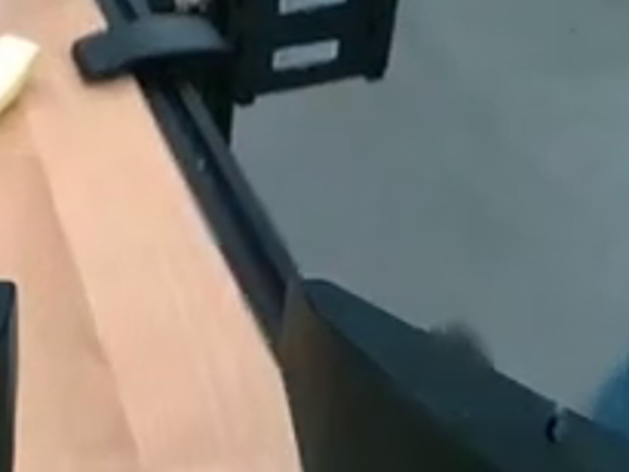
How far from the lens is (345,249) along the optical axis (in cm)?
142.8

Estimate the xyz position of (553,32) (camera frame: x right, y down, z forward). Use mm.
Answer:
(406, -365, 1896)

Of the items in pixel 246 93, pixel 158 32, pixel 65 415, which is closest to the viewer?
pixel 65 415

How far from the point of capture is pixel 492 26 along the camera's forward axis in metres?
1.904

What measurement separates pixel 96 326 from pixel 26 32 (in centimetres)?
17.3

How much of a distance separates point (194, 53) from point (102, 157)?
0.211ft

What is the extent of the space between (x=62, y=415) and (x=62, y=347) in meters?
0.023

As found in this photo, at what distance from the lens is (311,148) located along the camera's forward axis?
1587 millimetres

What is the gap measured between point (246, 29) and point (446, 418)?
1.870 feet

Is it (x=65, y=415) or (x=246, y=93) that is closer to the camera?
(x=65, y=415)

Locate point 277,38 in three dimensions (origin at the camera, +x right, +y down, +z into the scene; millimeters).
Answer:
(-25, -126, 642)

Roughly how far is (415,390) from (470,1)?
1.960 meters

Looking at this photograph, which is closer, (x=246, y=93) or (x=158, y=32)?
(x=158, y=32)

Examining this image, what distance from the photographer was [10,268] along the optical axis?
0.982 feet

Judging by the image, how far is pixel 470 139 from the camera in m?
1.638

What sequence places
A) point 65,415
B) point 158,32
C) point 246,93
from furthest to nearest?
point 246,93
point 158,32
point 65,415

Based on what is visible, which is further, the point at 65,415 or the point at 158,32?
the point at 158,32

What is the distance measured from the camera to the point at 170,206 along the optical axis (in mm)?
328

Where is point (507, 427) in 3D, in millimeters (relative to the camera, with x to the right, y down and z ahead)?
(13, 14, 78)

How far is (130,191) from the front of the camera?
33.1 cm

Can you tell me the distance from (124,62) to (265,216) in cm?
9.4

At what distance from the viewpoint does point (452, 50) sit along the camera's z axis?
183.2 cm

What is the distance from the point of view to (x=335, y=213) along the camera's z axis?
1480mm
